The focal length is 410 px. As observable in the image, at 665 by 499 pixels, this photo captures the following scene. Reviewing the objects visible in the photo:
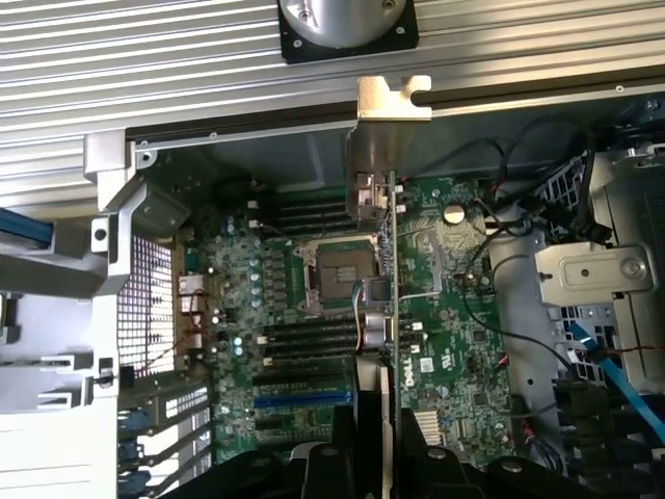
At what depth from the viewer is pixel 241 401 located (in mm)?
399

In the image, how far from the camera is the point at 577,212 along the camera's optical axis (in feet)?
1.076

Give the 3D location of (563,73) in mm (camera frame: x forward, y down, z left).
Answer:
(445, -199, -256)

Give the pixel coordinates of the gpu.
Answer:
[395, 270]

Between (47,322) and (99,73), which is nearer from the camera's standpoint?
(47,322)

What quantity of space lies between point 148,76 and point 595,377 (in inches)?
22.48

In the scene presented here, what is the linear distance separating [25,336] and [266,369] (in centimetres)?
27.0

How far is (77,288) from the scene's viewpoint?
0.422 metres

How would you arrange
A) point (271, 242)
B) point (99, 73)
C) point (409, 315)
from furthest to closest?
point (99, 73) > point (271, 242) > point (409, 315)

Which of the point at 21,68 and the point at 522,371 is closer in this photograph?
the point at 522,371

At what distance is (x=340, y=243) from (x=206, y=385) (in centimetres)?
19.0

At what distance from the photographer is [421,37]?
47.2 centimetres

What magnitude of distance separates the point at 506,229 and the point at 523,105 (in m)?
0.148

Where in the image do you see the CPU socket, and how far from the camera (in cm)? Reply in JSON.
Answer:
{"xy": [335, 272], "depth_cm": 41.2}

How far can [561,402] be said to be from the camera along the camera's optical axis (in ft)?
1.081

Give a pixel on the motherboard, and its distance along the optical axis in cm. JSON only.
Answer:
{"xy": [447, 313], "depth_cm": 39.7}

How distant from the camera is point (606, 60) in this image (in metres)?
0.443

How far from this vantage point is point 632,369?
1.007 ft

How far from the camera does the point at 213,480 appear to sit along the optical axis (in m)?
0.089

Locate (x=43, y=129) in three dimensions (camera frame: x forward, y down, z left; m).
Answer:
(0.489, -0.151, 0.349)
